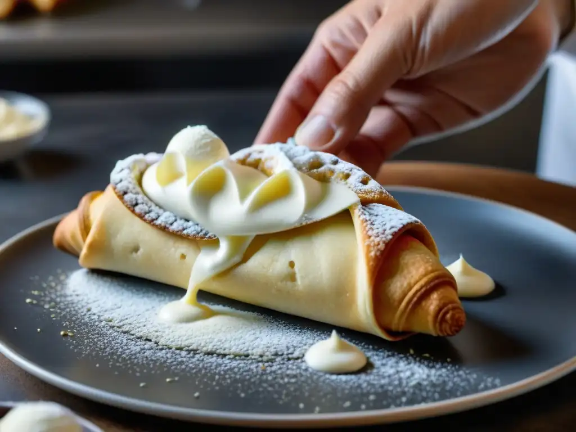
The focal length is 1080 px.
Given pixel x=124, y=325 and pixel x=33, y=242, the farther one from the lens is pixel x=33, y=242.
Relative to the camera, the rolled pastry layer sits at a depth of 43.8 cm.
The distance between the lens and pixel x=324, y=328 is 43.1 cm.
Measured in 3D, the distance from pixel x=124, y=325 to the rolled pastry layer at x=289, y=265 is 7.1 cm.
Looking through the camera, pixel x=49, y=281 is about 47.3 cm away.
